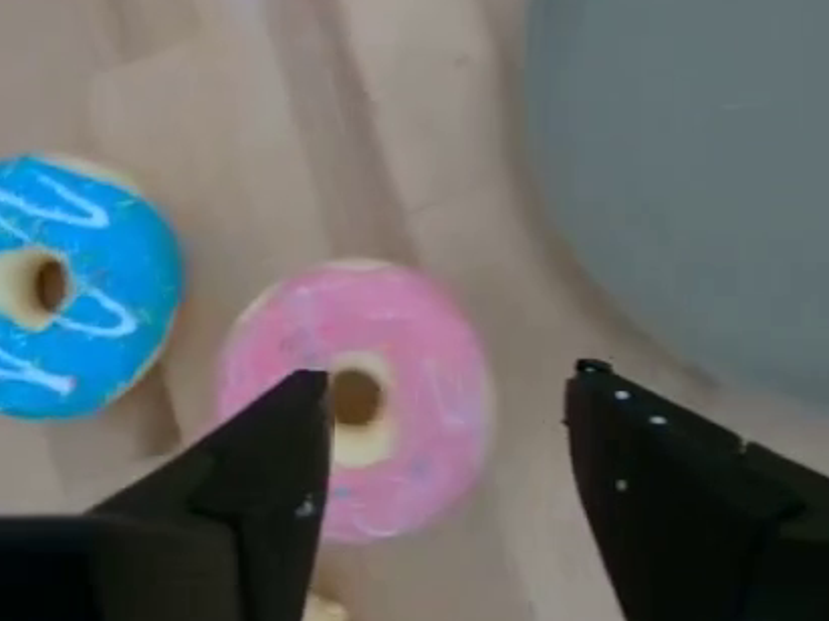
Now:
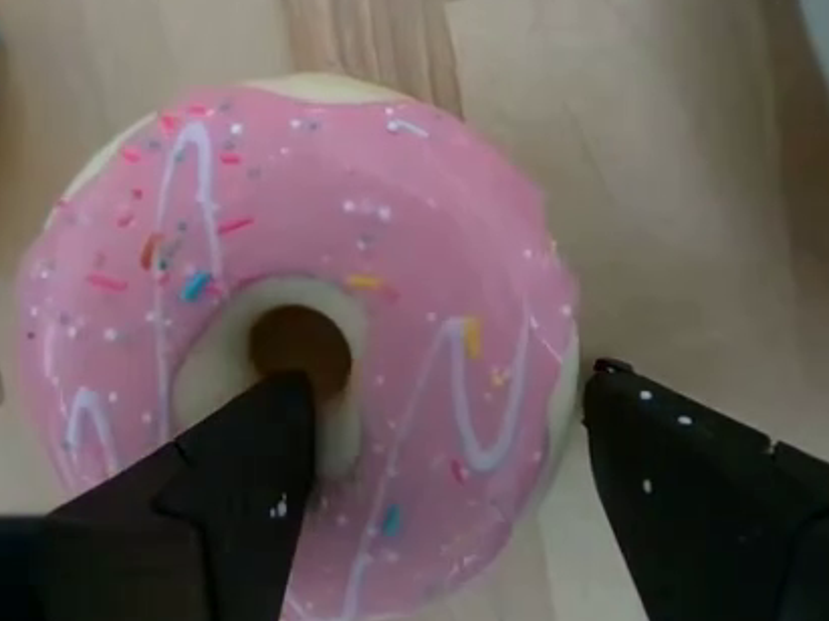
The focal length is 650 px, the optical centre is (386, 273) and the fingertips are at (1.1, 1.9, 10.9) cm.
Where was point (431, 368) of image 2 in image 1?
[420, 386]
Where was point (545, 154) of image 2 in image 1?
[461, 290]
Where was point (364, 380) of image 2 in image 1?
[389, 395]
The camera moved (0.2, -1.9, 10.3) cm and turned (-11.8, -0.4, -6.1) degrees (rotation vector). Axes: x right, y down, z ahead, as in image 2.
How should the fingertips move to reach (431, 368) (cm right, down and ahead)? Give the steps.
Same point in image 1: (420, 386)
Lens distortion: small
With the camera's turn undone = (420, 386) rotated by (11.8, 0.4, 6.1) degrees = (419, 254)
Disparity in y = 254 - 368 = -114 px
Pixels from centre = 254 - 273 = -19 px
Depth = (focal length × move down - pixels from centre × move ahead) / disparity = (650 × (-1.9) - (-19) × 10.3) / (-114) = (-1235 - (-195.7)) / (-114) = -1039.3 / (-114) = 9.1 cm
Right of the camera = (x - centre x) × depth / focal length = (431 - 386) × 9.1 / 650 = 0.6 cm
Down from the camera = (y - centre y) × depth / focal length = (368 - 273) × 9.1 / 650 = 1.3 cm
Offset = (right, down, depth) - fingertips = (0.6, 1.3, 9.1) - (1.1, 1.9, 10.9) = (-0.5, -0.6, -1.8) cm
Would closing now pinch that exact spot? maybe
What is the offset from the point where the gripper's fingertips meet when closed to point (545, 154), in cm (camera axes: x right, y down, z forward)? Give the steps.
Same point in image 1: (461, 290)
Lens distortion: small
With the camera's turn undone = (461, 290) rotated by (11.8, 0.4, 6.1) degrees = (472, 163)
Disparity in x = 472 - 545 = -73 px
Pixels from centre = 472 - 386 = 86 px
Depth = (focal length × move right - pixels from centre × move ahead) / disparity = (650 × 0.2 - 86 × 10.3) / (-73) = (130 - 885.8) / (-73) = -755.8 / (-73) = 10.4 cm
Right of the camera = (x - centre x) × depth / focal length = (545 - 386) × 10.4 / 650 = 2.5 cm
Down from the camera = (y - centre y) × depth / focal length = (154 - 273) × 10.4 / 650 = -1.9 cm
Offset = (right, down, depth) - fingertips = (2.5, -1.9, 10.4) - (1.1, 1.9, 10.9) = (1.4, -3.8, -0.5) cm
Would closing now pinch that exact spot? no
